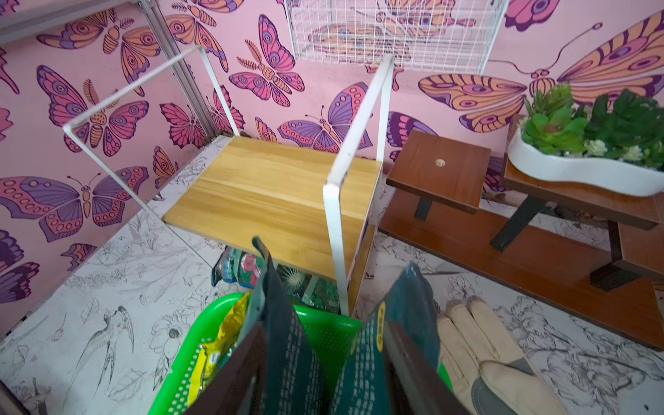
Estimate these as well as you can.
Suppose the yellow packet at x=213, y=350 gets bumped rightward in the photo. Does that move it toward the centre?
yes
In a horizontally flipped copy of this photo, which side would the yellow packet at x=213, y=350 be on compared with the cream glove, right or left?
right
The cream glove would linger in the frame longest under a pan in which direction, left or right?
right
